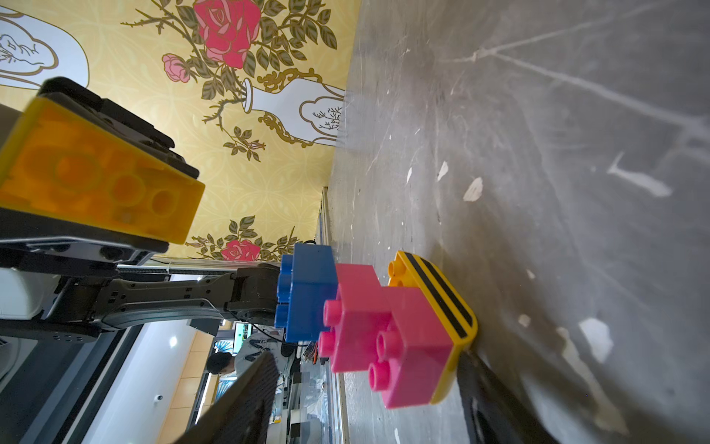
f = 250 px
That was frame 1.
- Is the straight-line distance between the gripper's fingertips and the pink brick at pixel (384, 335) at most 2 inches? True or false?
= True.
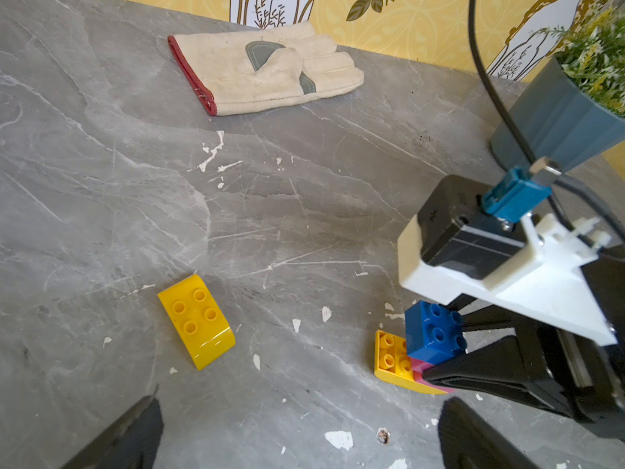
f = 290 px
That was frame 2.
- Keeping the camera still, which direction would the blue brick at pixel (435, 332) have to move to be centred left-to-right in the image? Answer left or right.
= left
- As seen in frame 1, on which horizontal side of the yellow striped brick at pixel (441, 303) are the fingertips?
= left
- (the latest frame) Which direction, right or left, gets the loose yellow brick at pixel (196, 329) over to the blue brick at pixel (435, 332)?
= right
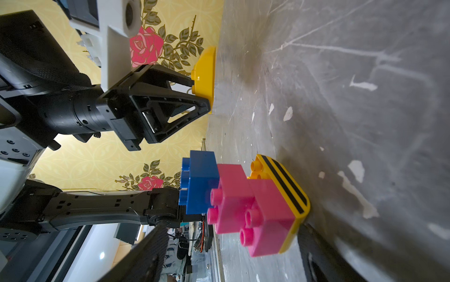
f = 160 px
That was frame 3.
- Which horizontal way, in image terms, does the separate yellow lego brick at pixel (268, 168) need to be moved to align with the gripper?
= left
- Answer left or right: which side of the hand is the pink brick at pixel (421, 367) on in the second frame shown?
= right
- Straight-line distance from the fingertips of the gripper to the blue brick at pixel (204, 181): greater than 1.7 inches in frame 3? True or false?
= False.
